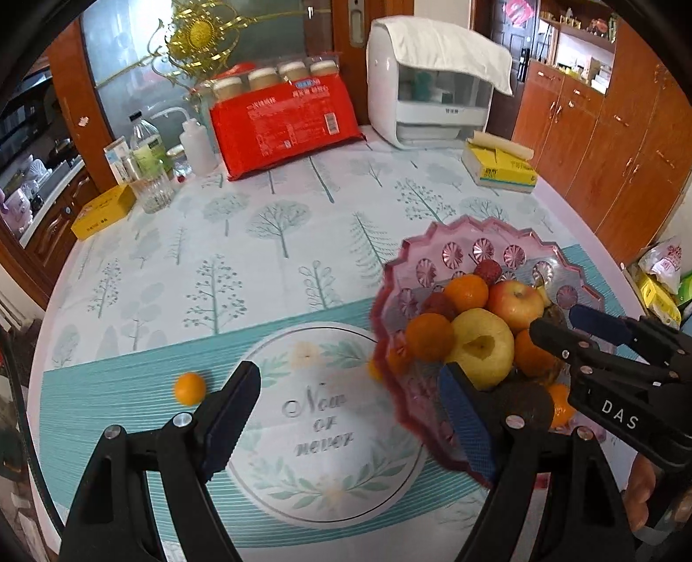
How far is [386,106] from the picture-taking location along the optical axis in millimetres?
453

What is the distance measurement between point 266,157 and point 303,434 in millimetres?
450

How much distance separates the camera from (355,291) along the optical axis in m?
0.306

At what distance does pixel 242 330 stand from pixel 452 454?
23.7 centimetres

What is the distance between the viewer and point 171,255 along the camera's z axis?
1.163 feet

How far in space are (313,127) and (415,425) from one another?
509 millimetres

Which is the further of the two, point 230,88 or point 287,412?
point 230,88

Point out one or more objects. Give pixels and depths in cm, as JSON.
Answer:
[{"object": "tabletop", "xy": [241, 242], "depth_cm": 36.1}, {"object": "kumquat", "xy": [189, 387], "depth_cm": 21.1}]

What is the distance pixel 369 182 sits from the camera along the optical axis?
44.0cm

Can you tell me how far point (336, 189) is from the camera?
428 millimetres

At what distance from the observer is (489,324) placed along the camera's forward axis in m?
0.201

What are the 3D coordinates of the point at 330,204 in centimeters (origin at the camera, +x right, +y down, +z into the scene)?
(-2.4, -11.7, 40.3)

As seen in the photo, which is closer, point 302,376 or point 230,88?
point 302,376

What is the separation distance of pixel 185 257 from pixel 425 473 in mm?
405

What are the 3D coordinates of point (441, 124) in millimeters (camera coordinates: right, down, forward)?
(194, -322, 462)

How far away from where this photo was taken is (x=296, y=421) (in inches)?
8.66

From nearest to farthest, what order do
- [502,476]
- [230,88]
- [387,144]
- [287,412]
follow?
[502,476]
[287,412]
[230,88]
[387,144]

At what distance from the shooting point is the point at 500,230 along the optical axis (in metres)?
0.276
